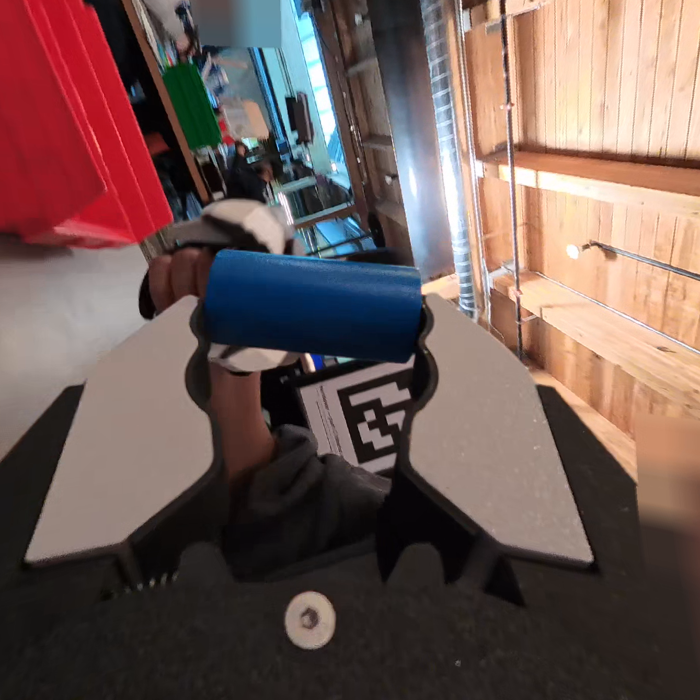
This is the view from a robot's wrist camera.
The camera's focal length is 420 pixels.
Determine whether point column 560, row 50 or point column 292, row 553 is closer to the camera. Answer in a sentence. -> The closer one is point column 292, row 553.
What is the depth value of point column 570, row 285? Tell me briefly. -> About 164.2in.
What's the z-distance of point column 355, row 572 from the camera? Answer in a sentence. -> Point column 355, row 572 sits about 17.8in away.
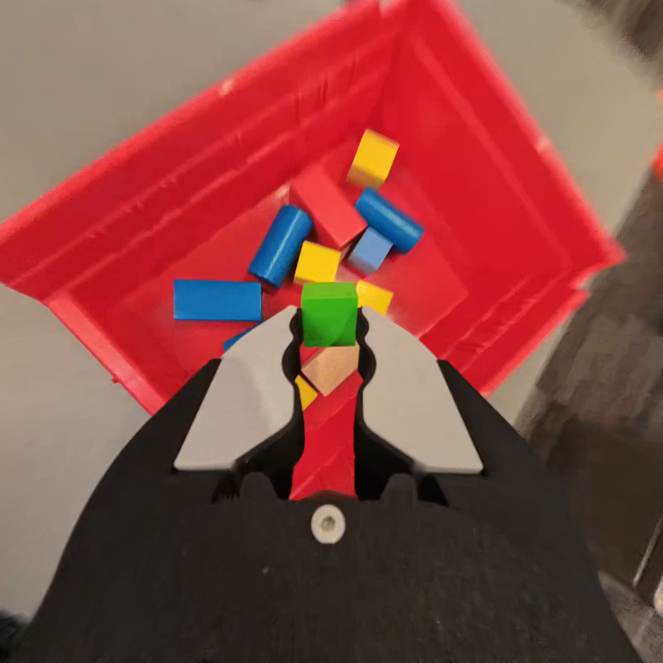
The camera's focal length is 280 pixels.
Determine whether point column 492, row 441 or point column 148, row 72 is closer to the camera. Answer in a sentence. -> The closer one is point column 492, row 441.
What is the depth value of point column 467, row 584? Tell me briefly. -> About 1.7in.
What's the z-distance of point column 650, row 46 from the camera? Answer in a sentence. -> Point column 650, row 46 sits about 46.2in away.
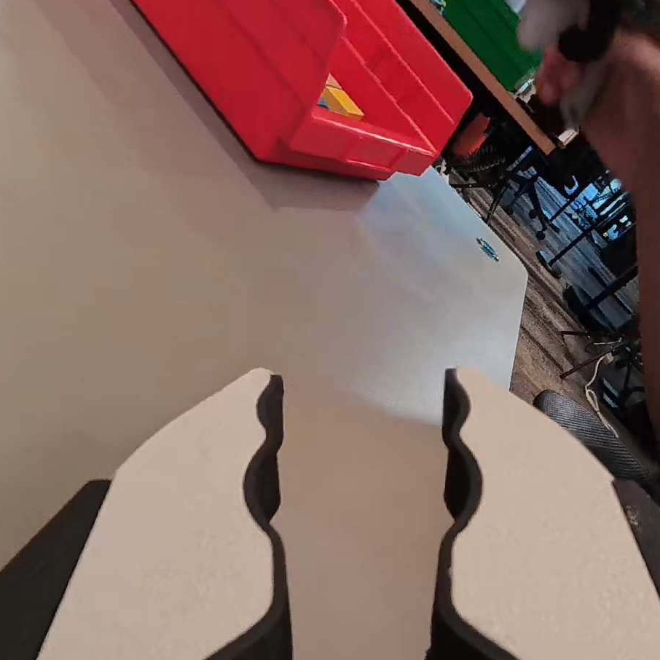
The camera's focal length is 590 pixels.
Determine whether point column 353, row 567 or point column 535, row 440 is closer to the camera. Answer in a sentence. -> The closer one is point column 535, row 440.
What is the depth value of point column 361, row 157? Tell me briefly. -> About 18.2in.
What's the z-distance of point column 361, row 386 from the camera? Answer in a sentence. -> Point column 361, row 386 sits about 12.5in away.
